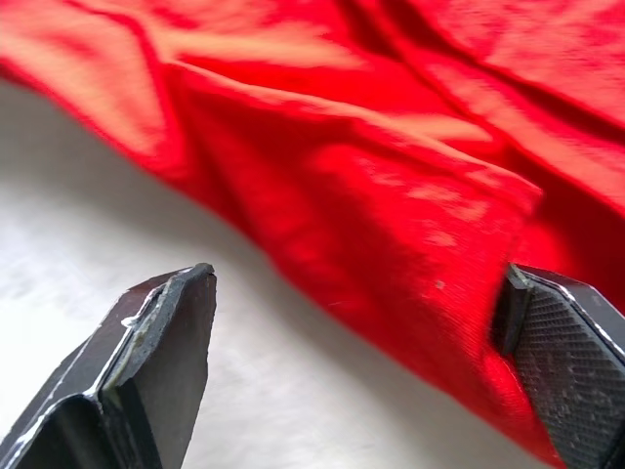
Where along the depth axis is the spot at pixel (232, 83), counting from the camera?
10.0 cm
Estimate the real-world distance between the spot at pixel (602, 410) and the spot at pixel (464, 204).
4.4 cm
Range to the spot at pixel (270, 206)?
10.8 cm
If I'm looking through this camera, how far away is the spot at pixel (261, 92)?
9.7 cm
I'd like the distance from the camera to the spot at pixel (602, 410).
6.2 cm
How much distance separates the camera from the spot at pixel (528, 282)?
7.8 cm
Is the spot at pixel (464, 204) in excess of 17 cm from the lens? Return a boolean.
False
Camera distance of the spot at pixel (549, 296)?
7.3 cm
